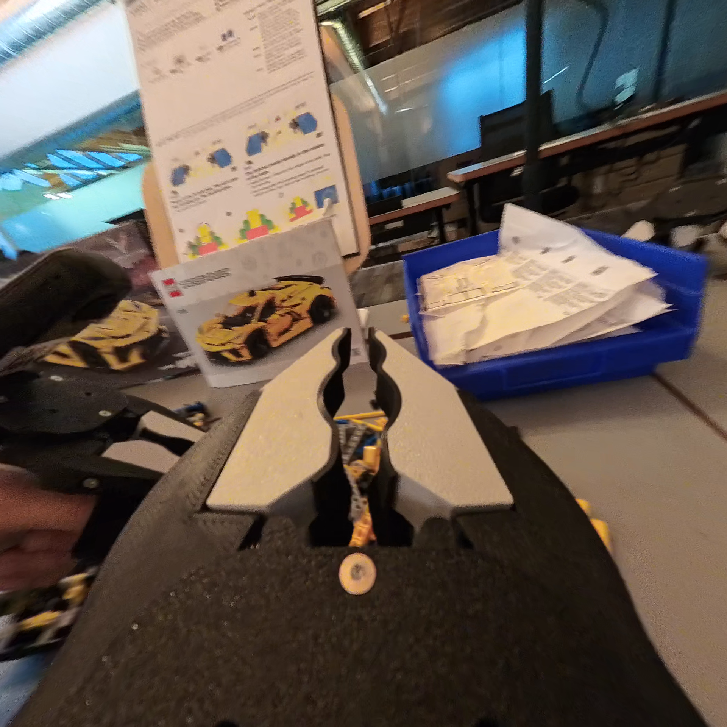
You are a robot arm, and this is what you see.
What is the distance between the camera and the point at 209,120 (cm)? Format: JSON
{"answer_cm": 43.3}
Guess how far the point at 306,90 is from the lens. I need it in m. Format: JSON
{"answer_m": 0.395}
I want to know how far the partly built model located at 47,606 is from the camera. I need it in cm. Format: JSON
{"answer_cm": 21.5}
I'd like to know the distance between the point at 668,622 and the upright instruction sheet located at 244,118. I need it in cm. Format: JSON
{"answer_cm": 61.8}
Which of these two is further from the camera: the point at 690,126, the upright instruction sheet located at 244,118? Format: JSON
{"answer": "point at 690,126"}
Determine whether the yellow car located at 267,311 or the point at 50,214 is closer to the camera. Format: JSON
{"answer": "yellow car located at 267,311"}
